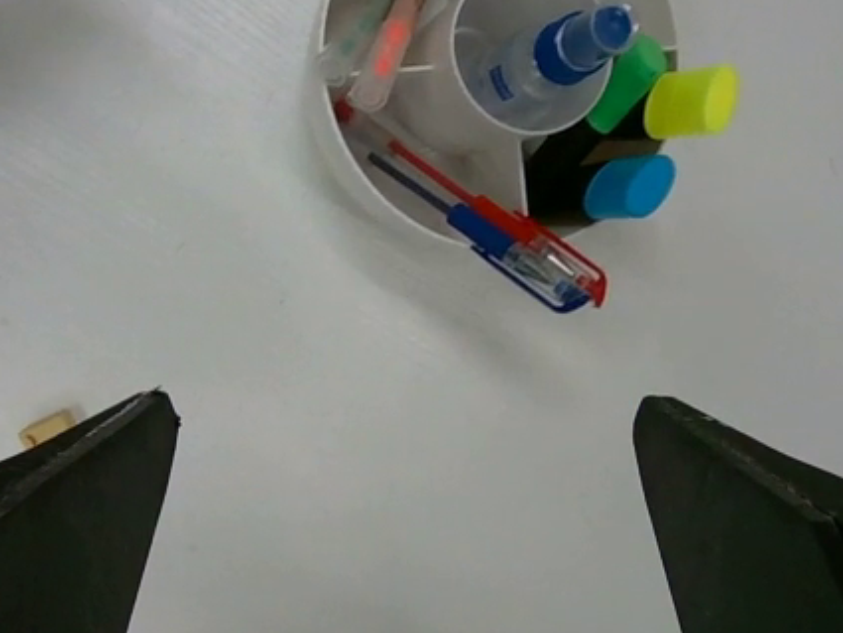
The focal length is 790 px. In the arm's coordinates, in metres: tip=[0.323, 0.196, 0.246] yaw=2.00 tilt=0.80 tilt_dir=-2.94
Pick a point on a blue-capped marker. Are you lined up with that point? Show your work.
Blue-capped marker: at (536, 66)
Going straight down, the gripper lands at: (296, 307)
Offset right in the image ≈ 0.078 m
Offset up in the image ≈ 0.094 m
Image right, in the arm's axes = (cos(yaw), sin(yaw)) = (cos(2.00), sin(2.00)) = (-0.416, 0.909)
Image up, in the arm's axes = (-sin(yaw), cos(yaw)) = (-0.909, -0.416)
Move = offset right × image right + offset up × image up = 0.078 × (-0.416, 0.909) + 0.094 × (-0.909, -0.416) = (-0.118, 0.032) m
New position = tip + move = (0.323, 0.196) + (-0.118, 0.032) = (0.205, 0.228) m
Length of the move = √((-0.118)² + 0.032²) = 0.122 m
Lined up (within 0.02 m)? 0.122 ≥ 0.02, so no
